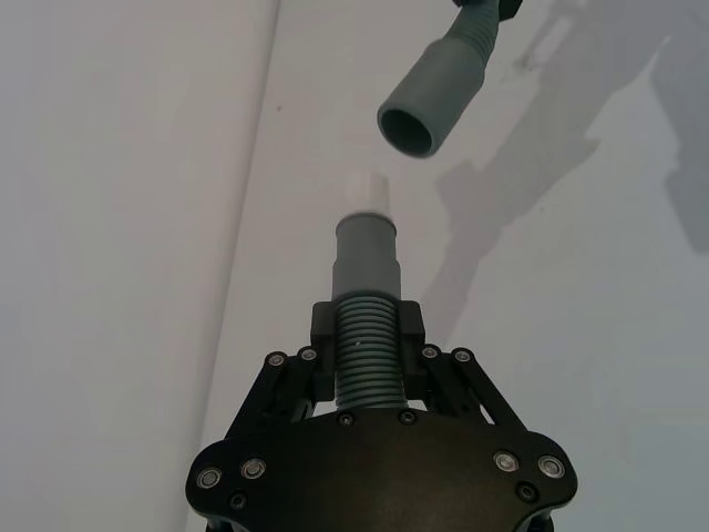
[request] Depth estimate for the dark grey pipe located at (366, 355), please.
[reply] 15.0 cm.
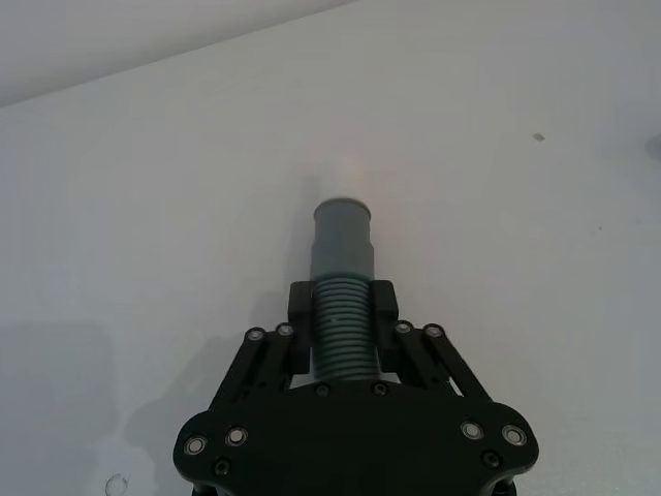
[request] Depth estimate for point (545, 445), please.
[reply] 14.3 cm.
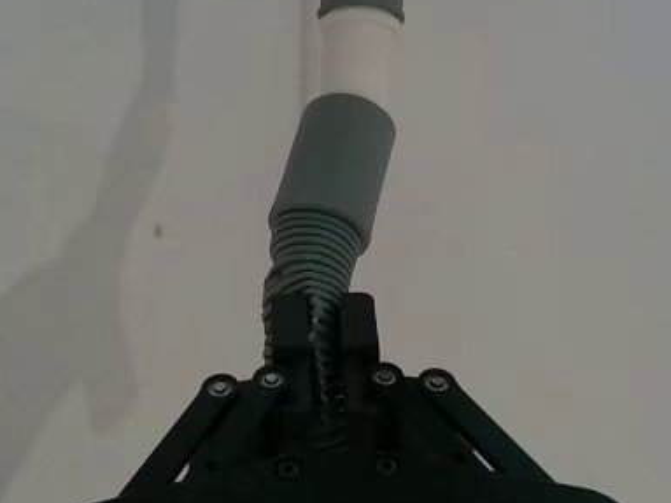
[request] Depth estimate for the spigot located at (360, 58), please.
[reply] 19.3 cm.
